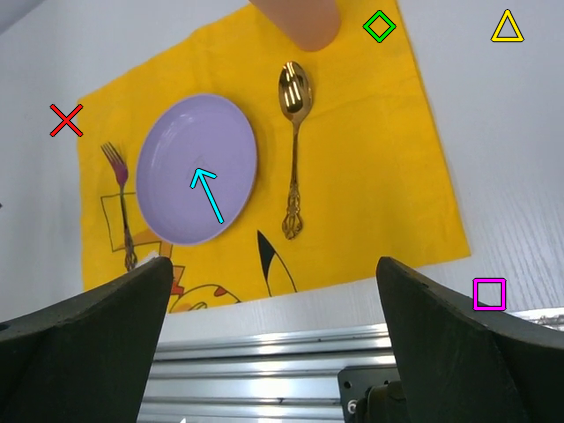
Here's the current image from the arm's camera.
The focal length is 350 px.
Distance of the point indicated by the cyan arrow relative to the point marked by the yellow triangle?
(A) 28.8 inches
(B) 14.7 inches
(B) 14.7 inches
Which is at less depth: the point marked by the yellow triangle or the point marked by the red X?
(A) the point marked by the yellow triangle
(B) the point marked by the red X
(A) the point marked by the yellow triangle
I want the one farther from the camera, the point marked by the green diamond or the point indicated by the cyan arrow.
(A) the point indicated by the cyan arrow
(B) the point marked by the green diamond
(A) the point indicated by the cyan arrow
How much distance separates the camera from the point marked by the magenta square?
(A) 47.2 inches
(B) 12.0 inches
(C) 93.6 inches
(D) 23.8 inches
(B) 12.0 inches
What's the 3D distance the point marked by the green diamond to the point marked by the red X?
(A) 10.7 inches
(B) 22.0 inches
(B) 22.0 inches
